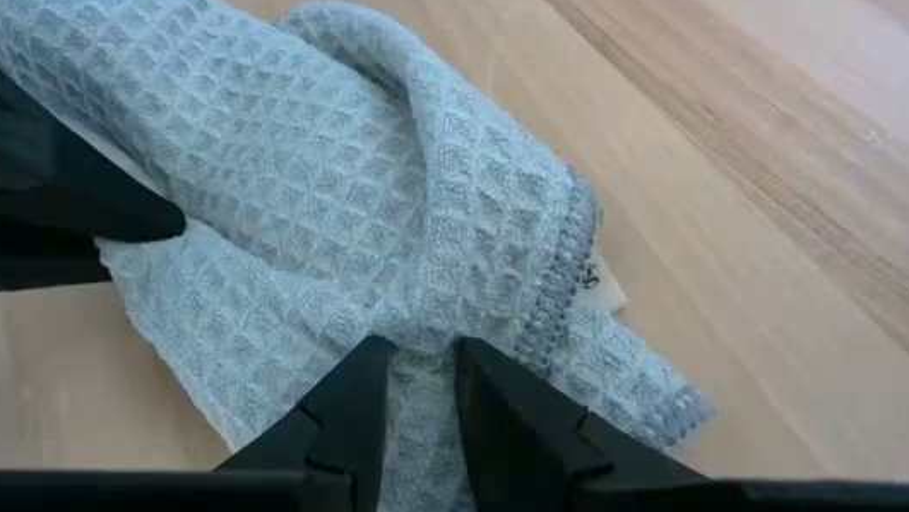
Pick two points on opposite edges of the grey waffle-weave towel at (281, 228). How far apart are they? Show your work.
Real size ~ 9.4 cm
Edges: (135, 324), (485, 96)
Size in pixels = sqrt((485 - 135)**2 + (324 - 96)**2) = 418 px
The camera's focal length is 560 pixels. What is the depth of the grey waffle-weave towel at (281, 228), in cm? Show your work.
Depth = focal length * real size / size in pixels = 560 * 9.4 / 418 = 12.6 cm
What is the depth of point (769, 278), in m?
0.112
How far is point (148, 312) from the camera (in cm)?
12.6
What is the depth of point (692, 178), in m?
0.124
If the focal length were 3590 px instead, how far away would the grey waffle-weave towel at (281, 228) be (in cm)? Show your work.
Depth = focal length * real size / size in pixels = 3590 * 9.4 / 418 = 80.7 cm
